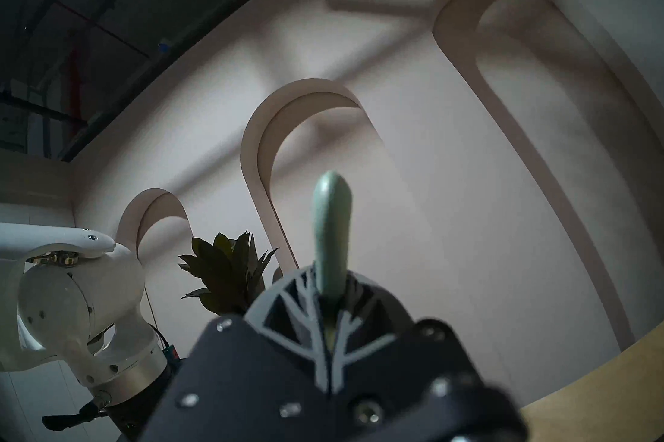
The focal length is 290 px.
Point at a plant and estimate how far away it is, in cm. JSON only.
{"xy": [229, 267], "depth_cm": 138.5}
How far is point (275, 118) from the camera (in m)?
1.95
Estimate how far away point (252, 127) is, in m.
1.83
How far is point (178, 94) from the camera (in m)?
2.04
